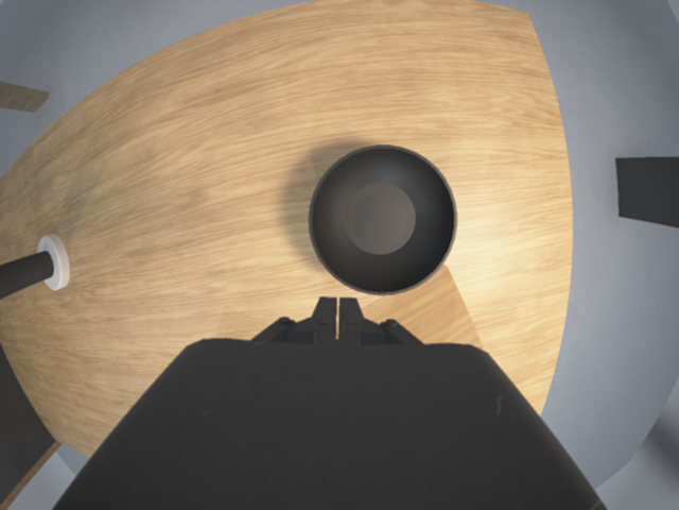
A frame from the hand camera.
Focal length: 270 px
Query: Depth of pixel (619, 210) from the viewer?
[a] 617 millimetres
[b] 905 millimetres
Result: b
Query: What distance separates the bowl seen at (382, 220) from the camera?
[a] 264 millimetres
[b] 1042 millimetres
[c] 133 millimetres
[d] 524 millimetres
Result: a
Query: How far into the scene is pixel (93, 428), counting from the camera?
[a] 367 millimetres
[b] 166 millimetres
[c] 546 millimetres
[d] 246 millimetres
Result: a
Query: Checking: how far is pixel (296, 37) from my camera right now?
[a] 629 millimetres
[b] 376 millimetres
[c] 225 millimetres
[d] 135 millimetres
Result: c
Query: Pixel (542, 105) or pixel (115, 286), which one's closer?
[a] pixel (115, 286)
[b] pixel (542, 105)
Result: b
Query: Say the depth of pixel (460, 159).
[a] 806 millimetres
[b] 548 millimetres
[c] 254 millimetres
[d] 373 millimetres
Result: c
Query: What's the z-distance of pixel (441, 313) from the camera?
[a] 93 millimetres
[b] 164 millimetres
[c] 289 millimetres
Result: c
